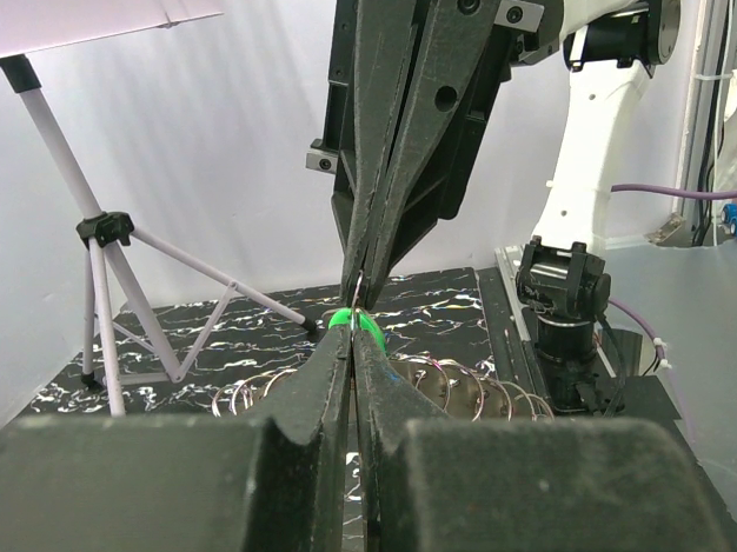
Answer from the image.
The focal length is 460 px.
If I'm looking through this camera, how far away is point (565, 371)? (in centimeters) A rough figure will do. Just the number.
53
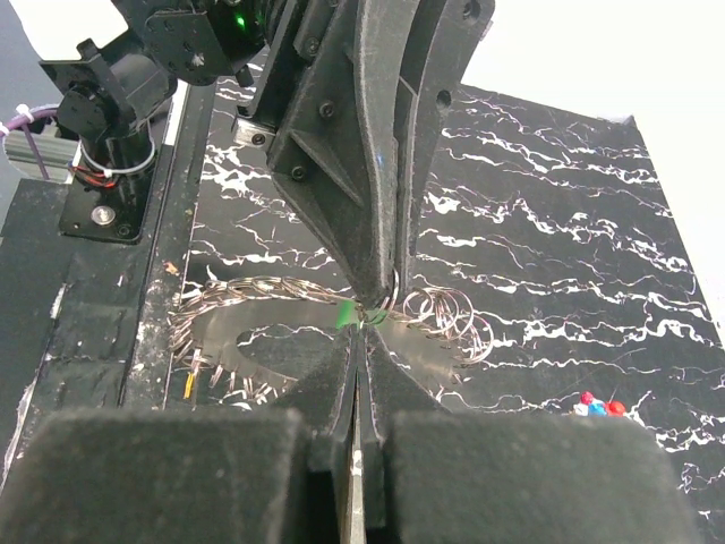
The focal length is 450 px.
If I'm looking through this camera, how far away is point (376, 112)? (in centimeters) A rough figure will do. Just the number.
15
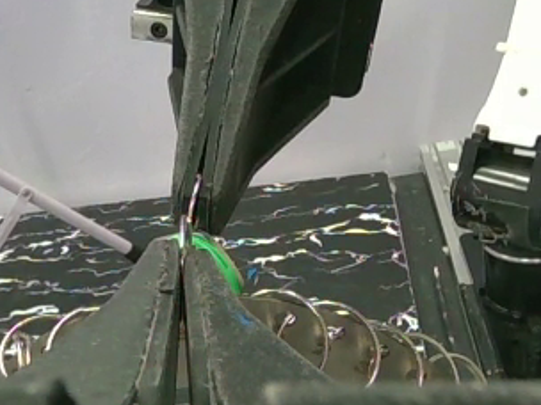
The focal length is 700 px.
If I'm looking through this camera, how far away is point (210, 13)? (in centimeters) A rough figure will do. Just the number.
16
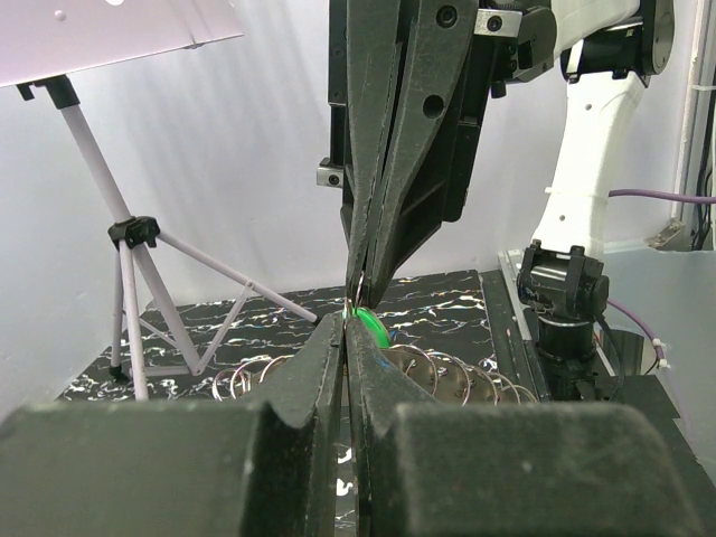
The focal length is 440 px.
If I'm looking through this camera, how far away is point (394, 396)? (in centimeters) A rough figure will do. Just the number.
8
